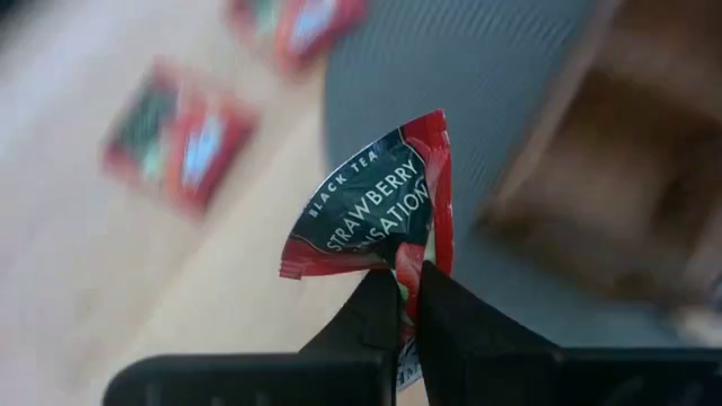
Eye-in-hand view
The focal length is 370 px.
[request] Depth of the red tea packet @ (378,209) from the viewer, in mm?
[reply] 94 mm.
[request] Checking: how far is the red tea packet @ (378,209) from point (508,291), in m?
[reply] 0.119 m.
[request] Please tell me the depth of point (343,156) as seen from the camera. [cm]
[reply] 20.8 cm.
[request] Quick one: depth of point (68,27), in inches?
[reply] 9.9 in.
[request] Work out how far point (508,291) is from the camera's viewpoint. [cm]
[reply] 18.2 cm.
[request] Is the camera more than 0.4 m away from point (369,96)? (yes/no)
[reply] No.
